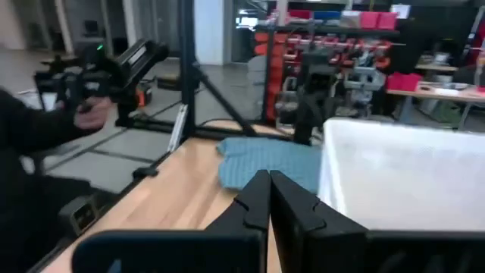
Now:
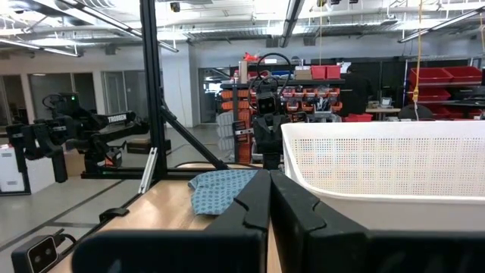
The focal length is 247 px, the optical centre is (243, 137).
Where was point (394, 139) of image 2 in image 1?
[455, 154]
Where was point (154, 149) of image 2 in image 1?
[184, 106]
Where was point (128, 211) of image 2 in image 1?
[158, 172]
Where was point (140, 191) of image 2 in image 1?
[169, 149]
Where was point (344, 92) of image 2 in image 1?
[395, 46]
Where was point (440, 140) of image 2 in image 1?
out of view
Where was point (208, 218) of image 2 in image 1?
[234, 192]
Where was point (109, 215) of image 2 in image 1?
[140, 175]
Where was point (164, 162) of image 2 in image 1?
[194, 120]
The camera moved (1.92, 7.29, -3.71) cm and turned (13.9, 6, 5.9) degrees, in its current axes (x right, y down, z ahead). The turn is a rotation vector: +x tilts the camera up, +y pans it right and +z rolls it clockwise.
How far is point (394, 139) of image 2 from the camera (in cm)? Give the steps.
Match in image 1: (455, 154)
Lens distortion: small
Corrected for the turn = (455, 154) rotated by (-13.9, -6, -5.9) degrees = (423, 192)
Parallax in y = 192 - 139 = 53 px
Pixels from centre = 192 - 137 = 55 px
Depth = (focal length * move down - pixels from centre * move ahead) / parallax = (247 * 7.29 - 55 * (-3.71)) / 53 = (1800.63 - (-204.05)) / 53 = 2004.68 / 53 = 37.8 cm
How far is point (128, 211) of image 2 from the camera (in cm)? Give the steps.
Match in image 1: (158, 172)
Lens distortion: small
Corrected for the turn = (158, 172) rotated by (-13.9, -6, -5.9) degrees = (128, 251)
Parallax in y = 251 - 211 = 40 px
Pixels from centre = 251 - 137 = 114 px
Depth = (focal length * move down - pixels from centre * move ahead) / parallax = (247 * 7.29 - 114 * (-3.71)) / 40 = (1800.63 - (-422.94)) / 40 = 2223.57 / 40 = 55.6 cm
